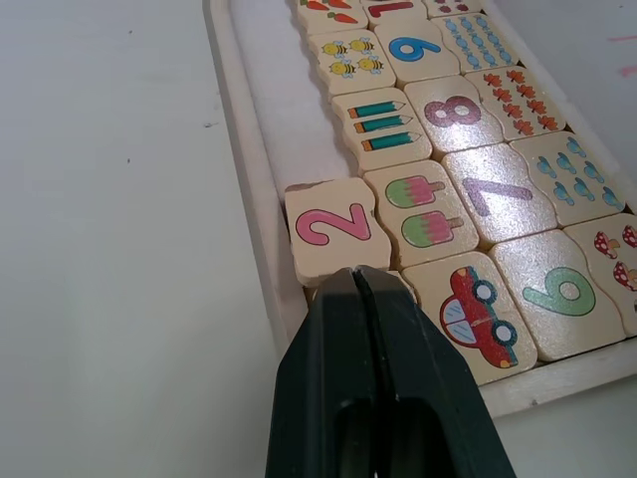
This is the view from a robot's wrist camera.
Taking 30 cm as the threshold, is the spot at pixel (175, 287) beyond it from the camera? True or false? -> False
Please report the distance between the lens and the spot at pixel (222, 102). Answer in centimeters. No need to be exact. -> 17
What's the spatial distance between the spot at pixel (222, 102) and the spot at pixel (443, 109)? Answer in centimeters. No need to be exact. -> 9
